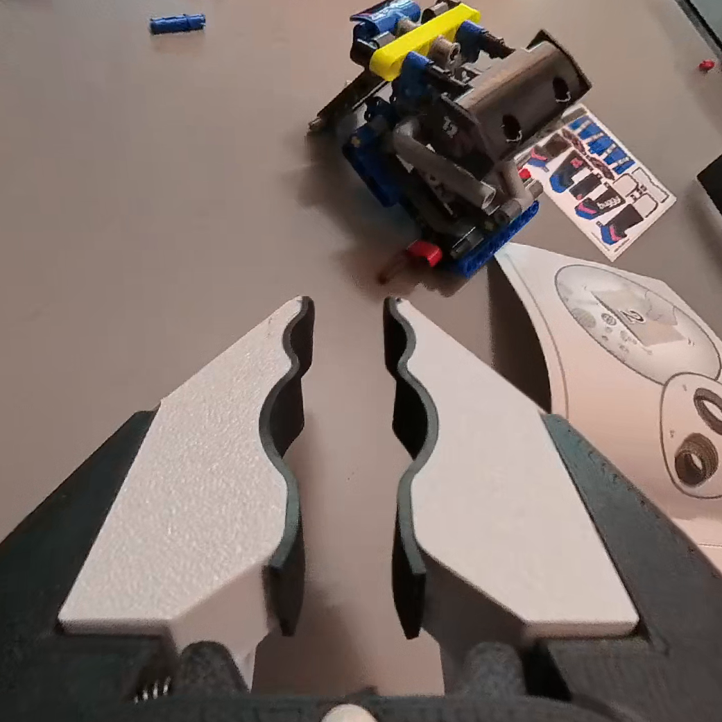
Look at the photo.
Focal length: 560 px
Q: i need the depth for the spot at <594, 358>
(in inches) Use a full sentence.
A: Looking through the camera, the spot at <594, 358> is about 8.3 inches away.
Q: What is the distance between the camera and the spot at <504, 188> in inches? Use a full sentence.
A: Looking through the camera, the spot at <504, 188> is about 8.4 inches away.
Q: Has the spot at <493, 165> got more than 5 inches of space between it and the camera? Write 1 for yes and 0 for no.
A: 1
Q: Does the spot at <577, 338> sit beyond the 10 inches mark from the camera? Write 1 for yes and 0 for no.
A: 0
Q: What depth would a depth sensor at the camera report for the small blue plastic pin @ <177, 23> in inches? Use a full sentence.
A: The distance between the camera and the small blue plastic pin @ <177, 23> comes out to 9.2 inches.
